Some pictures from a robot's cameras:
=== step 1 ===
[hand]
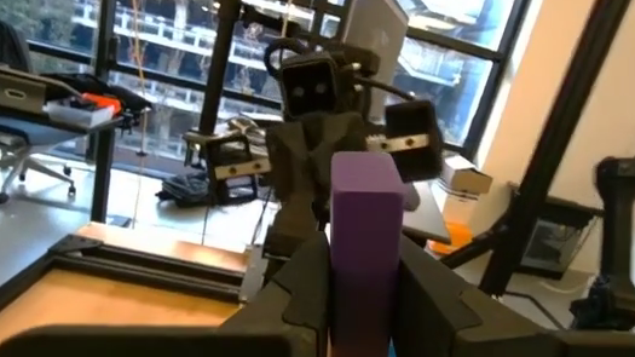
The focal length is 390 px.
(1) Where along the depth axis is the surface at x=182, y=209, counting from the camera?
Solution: Depth: 288 cm.
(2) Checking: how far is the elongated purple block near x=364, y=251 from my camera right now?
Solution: That's 8 cm.
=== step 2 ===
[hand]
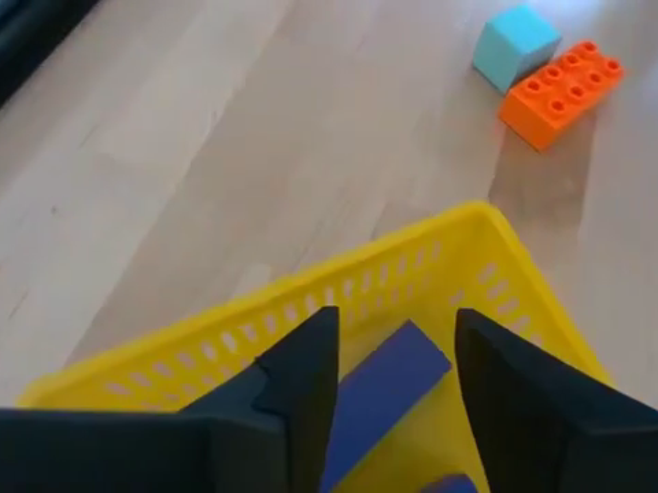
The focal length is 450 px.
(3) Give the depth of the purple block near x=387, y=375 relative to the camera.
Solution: Roughly 16 cm.
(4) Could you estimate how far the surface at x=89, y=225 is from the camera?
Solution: Estimated at 21 cm.
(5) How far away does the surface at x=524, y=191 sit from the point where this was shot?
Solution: 21 cm or so.
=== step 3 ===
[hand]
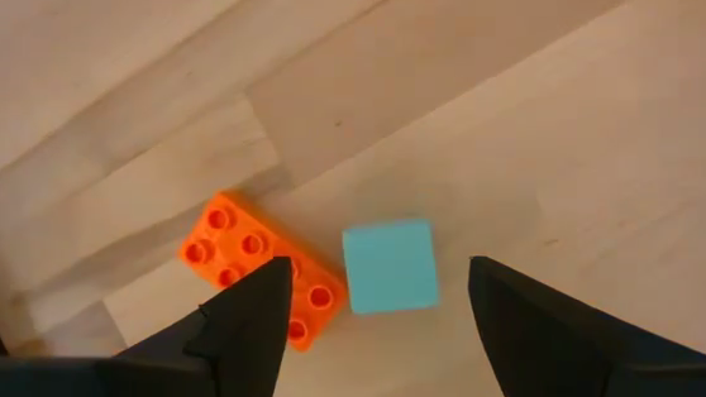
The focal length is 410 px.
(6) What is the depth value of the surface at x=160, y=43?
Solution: Its depth is about 17 cm.
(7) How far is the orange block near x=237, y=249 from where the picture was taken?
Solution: Its depth is about 16 cm.
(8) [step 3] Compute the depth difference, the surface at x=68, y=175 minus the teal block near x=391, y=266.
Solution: The surface at x=68, y=175 is farther by 3 cm.
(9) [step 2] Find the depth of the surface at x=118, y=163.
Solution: Maybe 22 cm.
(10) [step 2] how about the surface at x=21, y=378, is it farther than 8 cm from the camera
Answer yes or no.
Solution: yes
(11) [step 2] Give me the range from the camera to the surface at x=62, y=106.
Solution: Maybe 23 cm.
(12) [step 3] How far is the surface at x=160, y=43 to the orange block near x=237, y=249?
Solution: 10 cm or so.
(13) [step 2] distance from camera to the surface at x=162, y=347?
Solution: The surface at x=162, y=347 sits about 13 cm away.
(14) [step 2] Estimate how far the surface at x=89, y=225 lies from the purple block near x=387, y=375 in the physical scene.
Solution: 15 cm or so.
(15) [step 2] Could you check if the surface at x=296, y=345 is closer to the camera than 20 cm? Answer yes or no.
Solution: yes
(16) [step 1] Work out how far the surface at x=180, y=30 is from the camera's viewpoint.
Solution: The camera is 321 cm from the surface at x=180, y=30.
